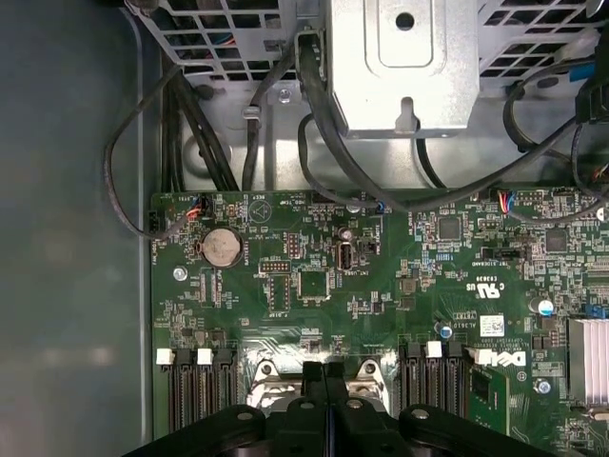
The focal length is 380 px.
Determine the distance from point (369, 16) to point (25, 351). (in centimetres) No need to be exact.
approx. 15 cm
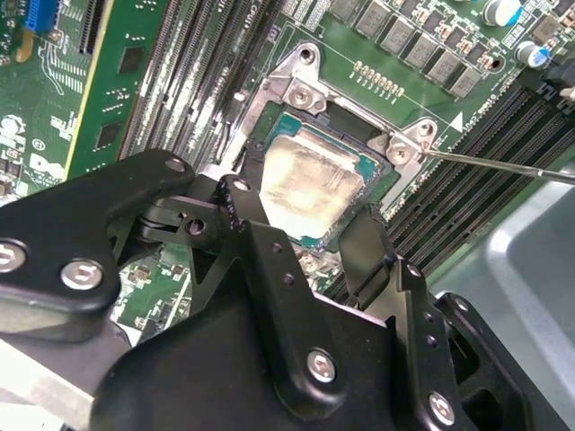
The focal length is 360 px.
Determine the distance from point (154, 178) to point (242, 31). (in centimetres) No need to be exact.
approx. 7 cm
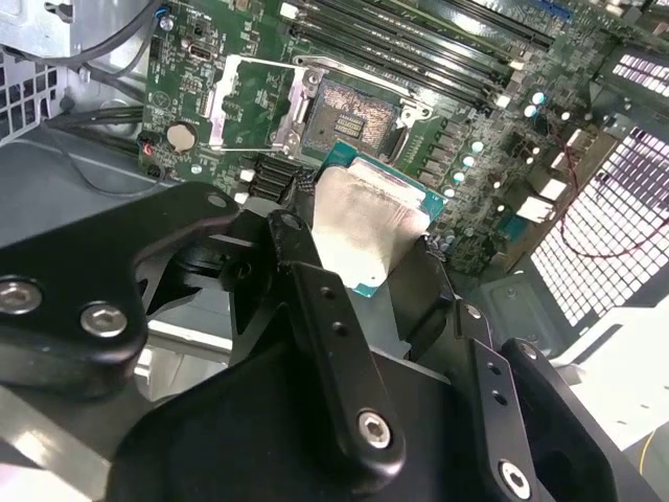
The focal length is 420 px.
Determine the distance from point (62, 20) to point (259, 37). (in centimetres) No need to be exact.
approx. 11 cm
